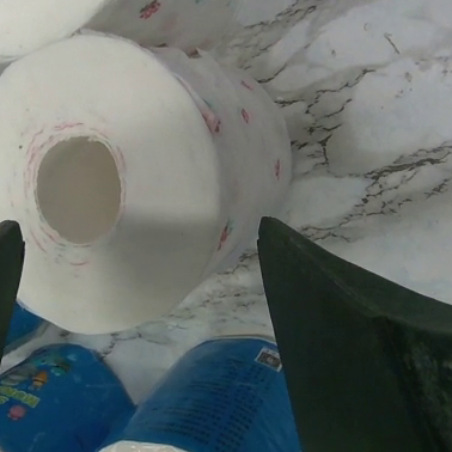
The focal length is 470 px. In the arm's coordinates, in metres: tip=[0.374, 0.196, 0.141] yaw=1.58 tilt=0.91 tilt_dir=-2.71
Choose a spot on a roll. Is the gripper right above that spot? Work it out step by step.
Roll: at (136, 160)
Spot straight below the gripper: (152, 225)
Gap right in the picture ≈ -0.005 m
Gap up in the picture ≈ 0.022 m
Picture right, in the arm's axes = (cos(yaw), sin(yaw)) = (cos(1.58), sin(1.58)) = (-0.009, 1.000)
Picture up, in the arm's axes = (-sin(yaw), cos(yaw)) = (-1.000, -0.009)
Move = gap right * picture right + gap up * picture up = -0.005 * (-0.009, 1.000) + 0.022 * (-1.000, -0.009) = (-0.022, -0.005) m
New position = tip + move = (0.374, 0.196) + (-0.022, -0.005) = (0.352, 0.191) m
Length of the move = sqrt((-0.022)^2 + (-0.005)^2) = 0.023 m
Lined up (within 0.02 m)? 0.023 >= 0.02, so no
